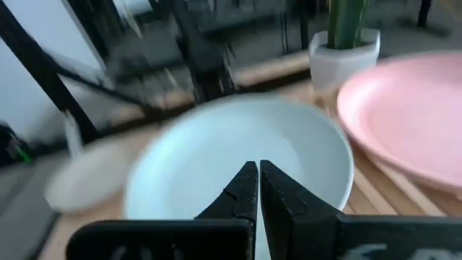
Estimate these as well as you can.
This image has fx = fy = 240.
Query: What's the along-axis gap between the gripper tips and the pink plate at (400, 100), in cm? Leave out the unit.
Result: 14.5
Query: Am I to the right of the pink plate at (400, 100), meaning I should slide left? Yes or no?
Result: No.
